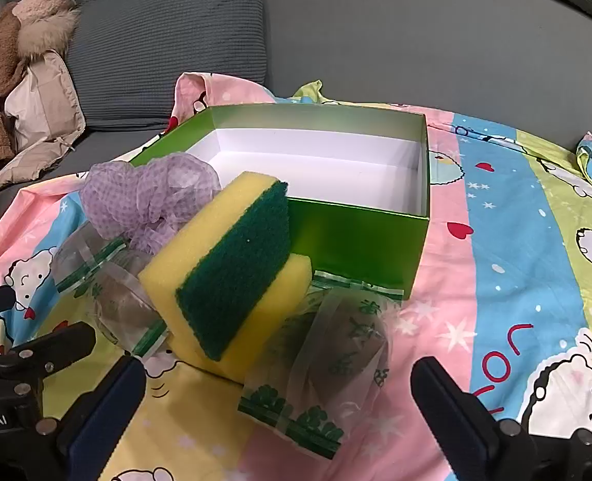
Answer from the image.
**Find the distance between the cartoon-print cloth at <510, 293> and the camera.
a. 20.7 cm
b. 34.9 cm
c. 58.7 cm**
a

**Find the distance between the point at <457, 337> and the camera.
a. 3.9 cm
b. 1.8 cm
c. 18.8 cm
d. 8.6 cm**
c

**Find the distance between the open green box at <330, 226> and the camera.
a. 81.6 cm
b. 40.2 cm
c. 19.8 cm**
c

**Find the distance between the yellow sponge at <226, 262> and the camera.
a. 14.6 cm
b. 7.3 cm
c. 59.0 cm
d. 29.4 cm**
a

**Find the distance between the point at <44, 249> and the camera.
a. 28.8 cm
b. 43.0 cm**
a

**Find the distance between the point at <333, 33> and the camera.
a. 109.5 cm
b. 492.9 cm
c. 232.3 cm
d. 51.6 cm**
d

